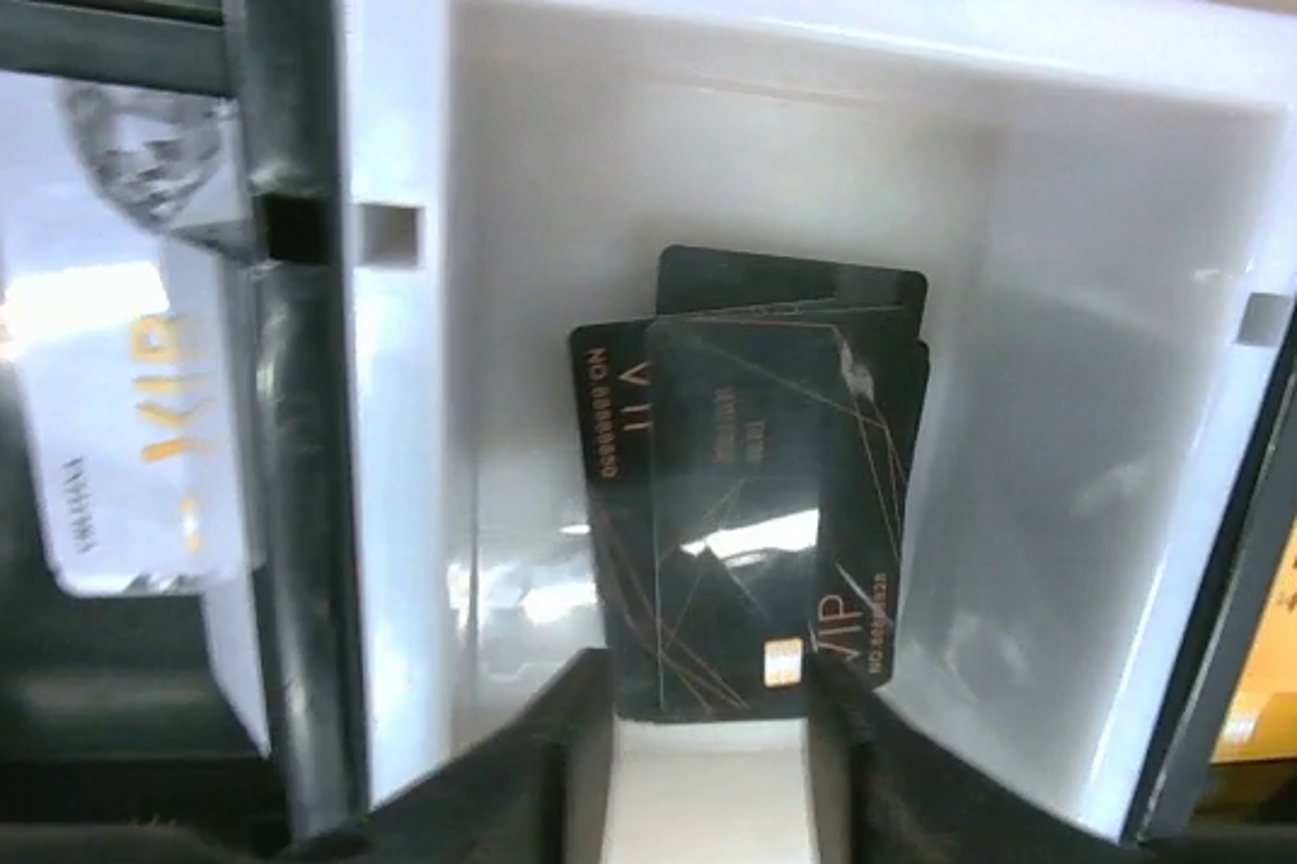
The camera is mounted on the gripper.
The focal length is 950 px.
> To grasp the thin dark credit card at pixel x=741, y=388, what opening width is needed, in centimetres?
I'd estimate 3.4cm.
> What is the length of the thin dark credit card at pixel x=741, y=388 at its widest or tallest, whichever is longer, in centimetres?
About 8.7cm.
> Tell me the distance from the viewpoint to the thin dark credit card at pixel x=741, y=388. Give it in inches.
Depth: 7.3in.
